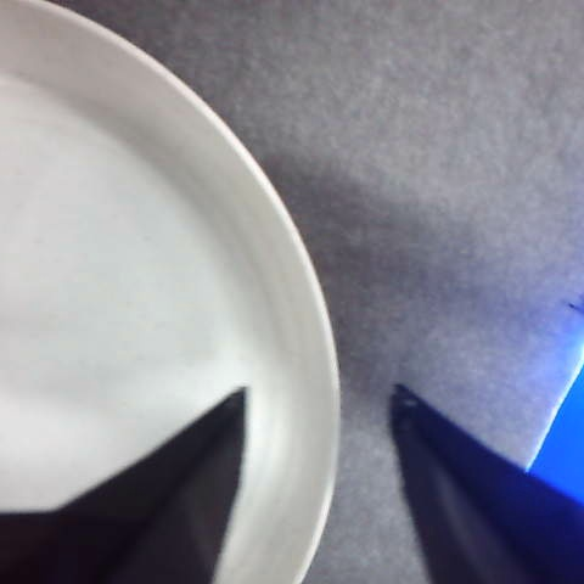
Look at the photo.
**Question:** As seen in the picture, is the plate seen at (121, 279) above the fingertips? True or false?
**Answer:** True

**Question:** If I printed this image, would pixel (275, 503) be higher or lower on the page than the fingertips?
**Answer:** Lower

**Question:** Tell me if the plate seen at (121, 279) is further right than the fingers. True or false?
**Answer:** False

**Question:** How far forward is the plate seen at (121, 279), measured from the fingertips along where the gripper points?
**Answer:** 29 millimetres

